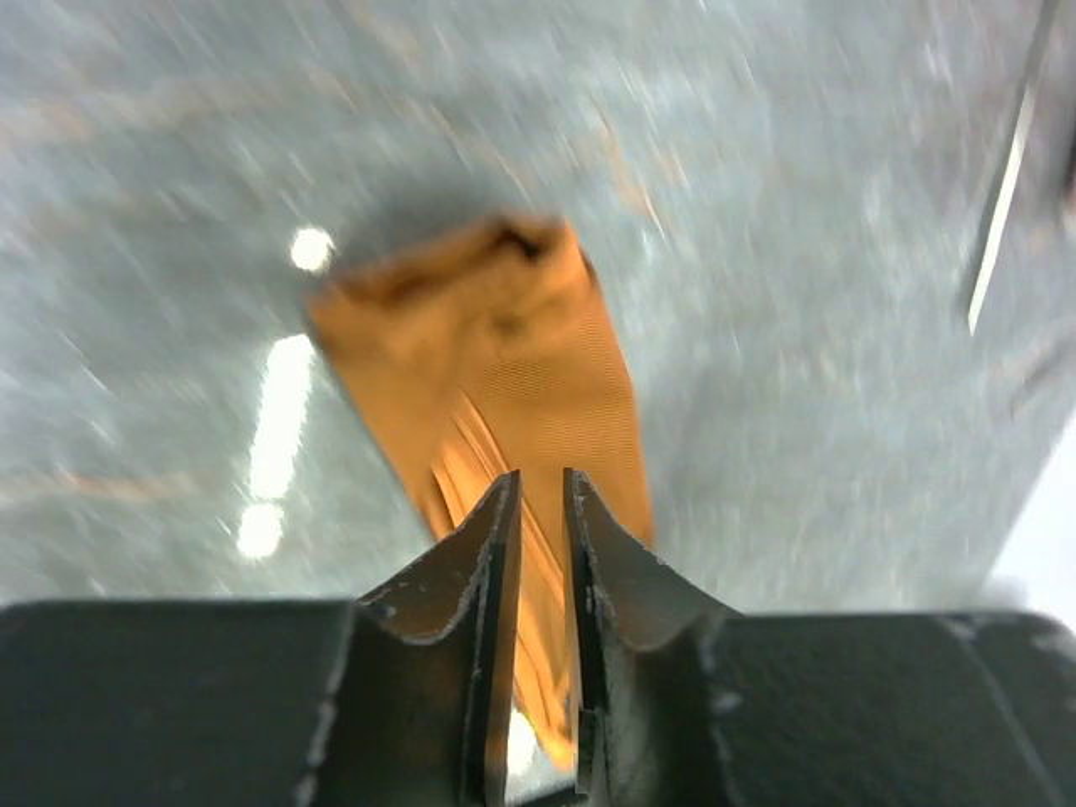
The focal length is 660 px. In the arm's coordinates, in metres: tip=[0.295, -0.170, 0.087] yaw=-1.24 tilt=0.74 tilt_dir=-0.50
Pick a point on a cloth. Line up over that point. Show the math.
Cloth: pixel (473, 352)
Going straight down, the gripper lands at: (411, 388)
Error right in the image ≈ 0.023 m
Error up in the image ≈ 0.007 m
Image right, in the arm's axes = (cos(yaw), sin(yaw)) = (cos(-1.24), sin(-1.24)) = (0.325, -0.946)
Image up, in the arm's axes = (-sin(yaw), cos(yaw)) = (0.946, 0.325)
Move = error right × image right + error up × image up = 0.023 × (0.325, -0.946) + 0.007 × (0.946, 0.325) = (0.014, -0.019) m
Goal = tip + move = (0.295, -0.170) + (0.014, -0.019) = (0.309, -0.189) m
Length of the move = √(0.014² + (-0.019)²) = 0.024 m
Lined up already (within 0.02 m)? 0.024 ≥ 0.02, so no
